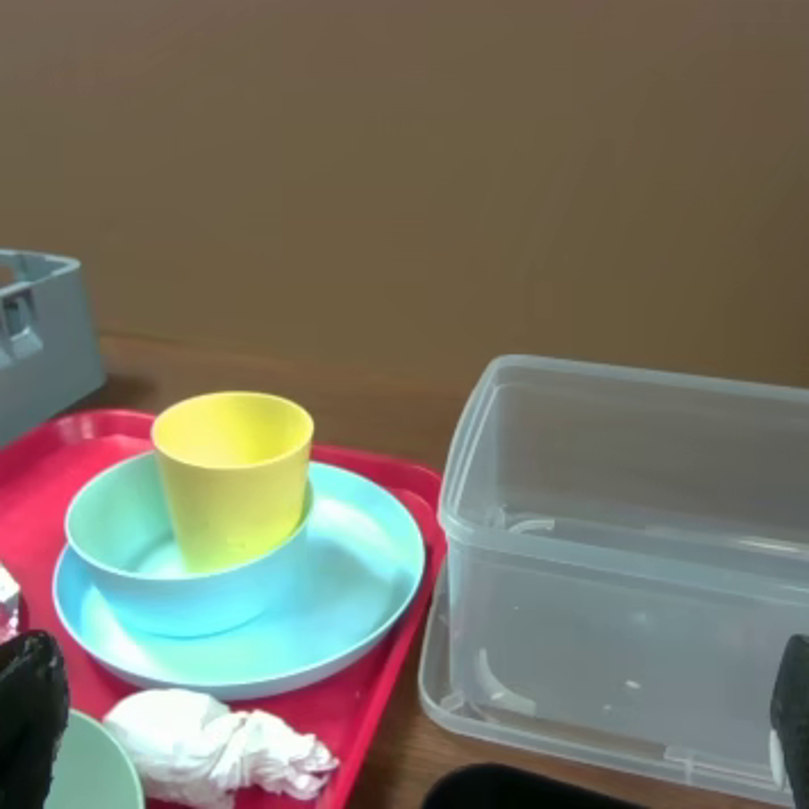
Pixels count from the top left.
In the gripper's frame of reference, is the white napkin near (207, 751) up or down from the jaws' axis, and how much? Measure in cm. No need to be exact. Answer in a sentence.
Go 15 cm down.
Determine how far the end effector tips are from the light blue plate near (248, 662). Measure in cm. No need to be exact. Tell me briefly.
Something like 27 cm.
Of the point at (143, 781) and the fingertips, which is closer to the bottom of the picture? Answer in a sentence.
The point at (143, 781) is closer to the bottom edge than the fingertips.
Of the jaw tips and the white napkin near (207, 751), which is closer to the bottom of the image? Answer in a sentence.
The white napkin near (207, 751) is closer to the bottom edge than the jaw tips.
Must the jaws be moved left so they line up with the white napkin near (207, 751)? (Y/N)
Y
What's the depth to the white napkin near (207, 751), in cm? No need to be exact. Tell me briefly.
Maybe 26 cm.
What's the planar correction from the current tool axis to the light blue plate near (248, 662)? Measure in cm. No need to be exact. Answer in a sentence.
It's 8 cm left and 18 cm down.
